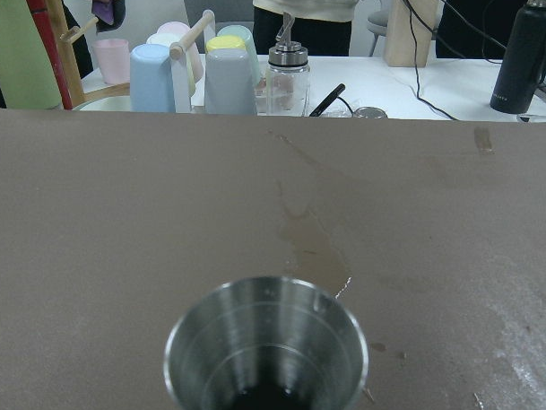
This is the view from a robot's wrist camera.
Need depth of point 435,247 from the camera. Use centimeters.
30.9 centimeters
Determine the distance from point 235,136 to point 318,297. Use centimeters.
37.1 centimeters
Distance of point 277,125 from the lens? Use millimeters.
492 millimeters
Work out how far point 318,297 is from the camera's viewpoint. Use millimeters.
113 millimeters
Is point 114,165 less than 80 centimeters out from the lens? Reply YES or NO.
YES
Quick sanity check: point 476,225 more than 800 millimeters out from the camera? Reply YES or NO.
NO
